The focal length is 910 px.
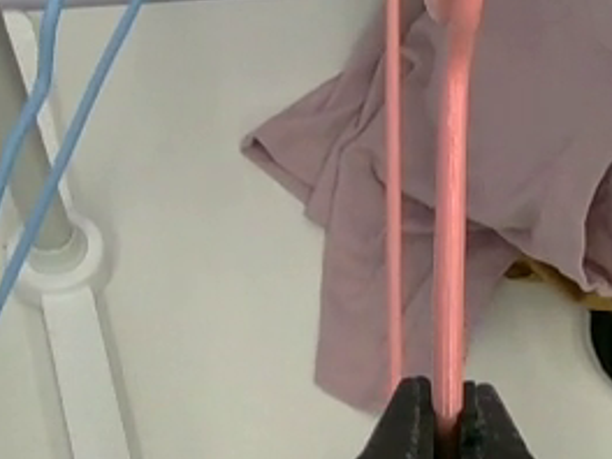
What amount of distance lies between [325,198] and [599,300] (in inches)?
7.72

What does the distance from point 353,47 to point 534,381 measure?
287mm

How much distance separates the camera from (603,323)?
573 millimetres

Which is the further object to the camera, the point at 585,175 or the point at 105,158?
the point at 105,158

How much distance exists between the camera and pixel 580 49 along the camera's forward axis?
40.0 centimetres

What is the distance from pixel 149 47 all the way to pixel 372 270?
0.771 ft

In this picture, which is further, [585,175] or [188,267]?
[188,267]

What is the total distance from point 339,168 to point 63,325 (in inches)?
8.04

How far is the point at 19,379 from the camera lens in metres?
0.567

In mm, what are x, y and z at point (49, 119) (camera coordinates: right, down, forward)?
(-167, -72, 647)

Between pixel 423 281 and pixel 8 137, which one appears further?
pixel 423 281

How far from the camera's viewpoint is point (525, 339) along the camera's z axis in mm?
584

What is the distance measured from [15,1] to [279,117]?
0.204 m

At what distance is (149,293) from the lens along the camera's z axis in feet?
1.951

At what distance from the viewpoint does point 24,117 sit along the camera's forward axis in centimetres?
43.7

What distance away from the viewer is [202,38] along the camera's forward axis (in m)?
0.691

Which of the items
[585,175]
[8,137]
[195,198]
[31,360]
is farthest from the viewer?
[195,198]

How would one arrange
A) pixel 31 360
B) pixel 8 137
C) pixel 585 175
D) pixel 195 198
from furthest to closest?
pixel 195 198 → pixel 31 360 → pixel 8 137 → pixel 585 175

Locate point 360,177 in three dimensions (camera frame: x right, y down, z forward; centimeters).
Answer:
(3.9, -3.5, 62.6)

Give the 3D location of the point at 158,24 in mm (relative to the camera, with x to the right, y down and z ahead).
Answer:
(-103, -148, 695)

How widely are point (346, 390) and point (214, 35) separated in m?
0.287

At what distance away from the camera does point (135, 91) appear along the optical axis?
0.666 meters

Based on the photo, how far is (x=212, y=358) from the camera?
575mm
